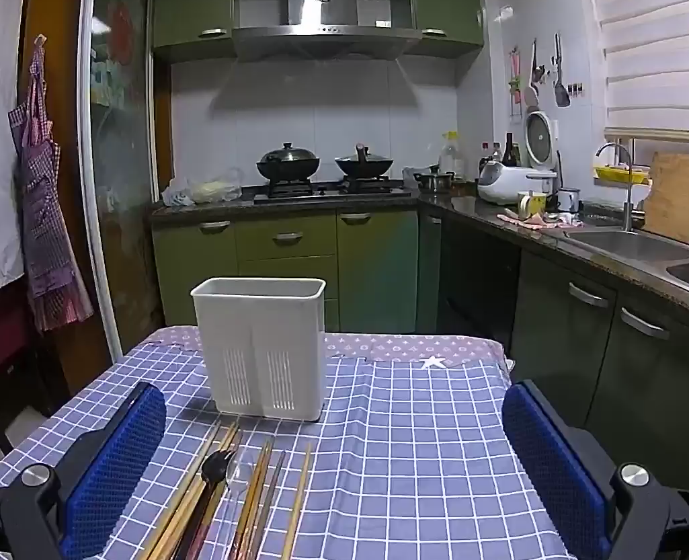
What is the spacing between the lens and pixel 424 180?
2156 millimetres

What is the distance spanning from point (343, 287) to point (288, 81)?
1.242 metres

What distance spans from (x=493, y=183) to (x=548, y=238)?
0.661 m

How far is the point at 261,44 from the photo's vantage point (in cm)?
185.8

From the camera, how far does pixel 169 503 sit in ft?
1.099

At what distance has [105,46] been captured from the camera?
1.234 m

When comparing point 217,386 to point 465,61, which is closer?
point 217,386

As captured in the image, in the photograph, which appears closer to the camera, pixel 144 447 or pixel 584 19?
pixel 144 447

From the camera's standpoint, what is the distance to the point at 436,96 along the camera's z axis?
236.9 cm

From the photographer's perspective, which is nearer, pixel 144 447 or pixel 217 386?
pixel 144 447

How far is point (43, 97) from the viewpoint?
1.069 metres

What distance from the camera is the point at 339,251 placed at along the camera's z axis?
1.986 m

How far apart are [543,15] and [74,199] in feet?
7.083

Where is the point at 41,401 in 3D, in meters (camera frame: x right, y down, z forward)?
(-1.366, 0.558, 1.448)

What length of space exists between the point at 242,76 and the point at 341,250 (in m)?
1.193

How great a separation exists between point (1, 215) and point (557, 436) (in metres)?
1.545

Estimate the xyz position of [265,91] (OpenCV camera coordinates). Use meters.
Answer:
(-0.448, -1.089, 2.193)

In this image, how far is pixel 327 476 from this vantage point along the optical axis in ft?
1.259

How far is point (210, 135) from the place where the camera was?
221.3cm

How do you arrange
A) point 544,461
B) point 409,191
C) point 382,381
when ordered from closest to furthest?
point 544,461, point 382,381, point 409,191

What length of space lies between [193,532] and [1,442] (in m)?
1.410

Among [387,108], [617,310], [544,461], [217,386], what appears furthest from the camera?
[387,108]

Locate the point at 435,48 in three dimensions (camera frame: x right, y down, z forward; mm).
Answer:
(536, -1335, 2087)
